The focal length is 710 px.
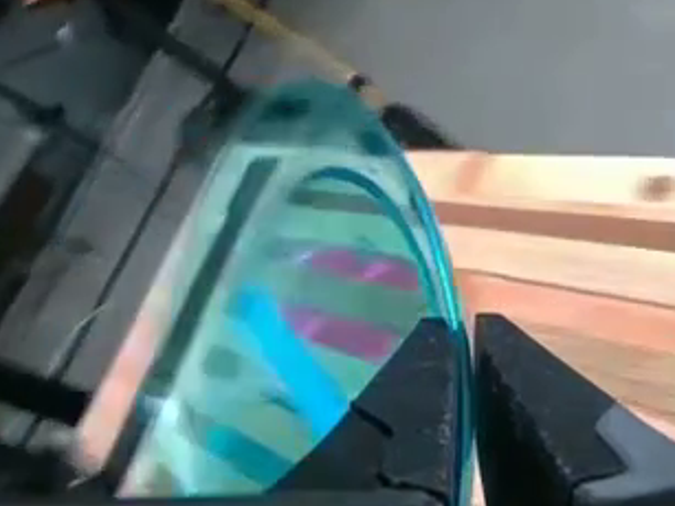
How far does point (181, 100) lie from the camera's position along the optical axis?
325.8cm

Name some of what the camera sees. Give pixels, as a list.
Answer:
- plate [284,304]

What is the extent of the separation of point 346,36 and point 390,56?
305 millimetres

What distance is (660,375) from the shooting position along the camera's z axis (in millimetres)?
175

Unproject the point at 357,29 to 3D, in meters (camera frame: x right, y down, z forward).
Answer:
(0.072, -0.783, 2.477)

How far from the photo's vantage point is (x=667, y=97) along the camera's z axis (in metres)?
1.45

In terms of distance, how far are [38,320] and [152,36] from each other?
1.40 m

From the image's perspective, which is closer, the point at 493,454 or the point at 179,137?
the point at 493,454

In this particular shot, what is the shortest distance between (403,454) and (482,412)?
27 millimetres

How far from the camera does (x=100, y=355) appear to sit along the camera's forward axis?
2692mm

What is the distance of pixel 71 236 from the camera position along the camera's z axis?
3.41 m

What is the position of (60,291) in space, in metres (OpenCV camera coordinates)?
(-1.196, 0.164, 3.205)

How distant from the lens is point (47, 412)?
140.3cm

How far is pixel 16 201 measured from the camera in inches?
33.39

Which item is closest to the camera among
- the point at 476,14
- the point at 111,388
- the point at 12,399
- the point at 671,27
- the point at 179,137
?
the point at 111,388

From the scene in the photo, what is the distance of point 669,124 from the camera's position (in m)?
1.42

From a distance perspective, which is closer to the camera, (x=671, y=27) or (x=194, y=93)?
(x=671, y=27)

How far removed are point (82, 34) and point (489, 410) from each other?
152.13 inches
